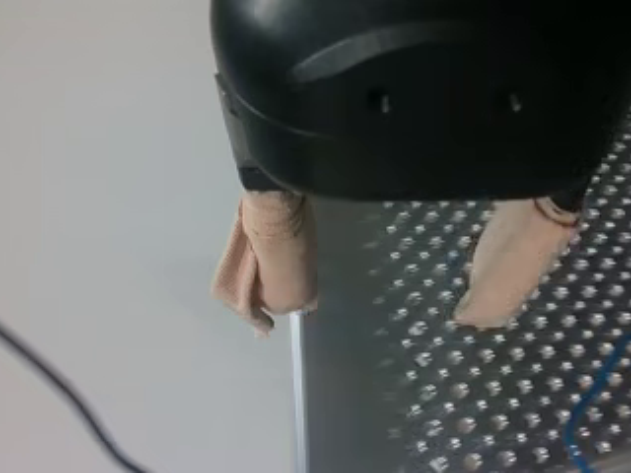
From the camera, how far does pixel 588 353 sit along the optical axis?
364 millimetres

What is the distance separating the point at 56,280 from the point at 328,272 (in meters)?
0.16

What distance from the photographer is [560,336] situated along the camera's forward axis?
37.0 cm

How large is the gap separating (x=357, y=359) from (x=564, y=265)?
0.16 m

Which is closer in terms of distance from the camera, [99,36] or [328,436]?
[328,436]

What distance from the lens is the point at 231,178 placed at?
0.42m

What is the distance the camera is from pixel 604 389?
0.35 meters

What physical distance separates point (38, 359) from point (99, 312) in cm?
4.0

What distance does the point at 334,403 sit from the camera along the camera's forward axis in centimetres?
33.7

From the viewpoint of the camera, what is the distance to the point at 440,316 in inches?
14.51

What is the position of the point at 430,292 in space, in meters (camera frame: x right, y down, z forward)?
(0.073, 0.036, 0.376)

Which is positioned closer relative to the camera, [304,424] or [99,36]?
[304,424]

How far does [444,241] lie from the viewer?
0.40m

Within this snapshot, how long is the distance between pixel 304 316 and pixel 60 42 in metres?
0.29

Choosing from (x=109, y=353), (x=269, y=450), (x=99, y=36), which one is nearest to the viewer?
(x=269, y=450)

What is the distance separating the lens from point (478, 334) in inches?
14.37

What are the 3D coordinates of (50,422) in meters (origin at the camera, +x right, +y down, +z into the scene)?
(-0.141, 0.100, 0.332)

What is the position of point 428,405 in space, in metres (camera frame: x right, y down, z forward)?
(0.066, 0.098, 0.340)

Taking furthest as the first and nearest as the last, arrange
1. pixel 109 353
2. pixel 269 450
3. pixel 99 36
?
pixel 99 36, pixel 109 353, pixel 269 450

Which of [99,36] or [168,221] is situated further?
[99,36]

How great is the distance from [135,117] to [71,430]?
219 mm

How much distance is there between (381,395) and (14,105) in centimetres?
32.5

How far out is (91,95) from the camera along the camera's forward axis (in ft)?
1.48
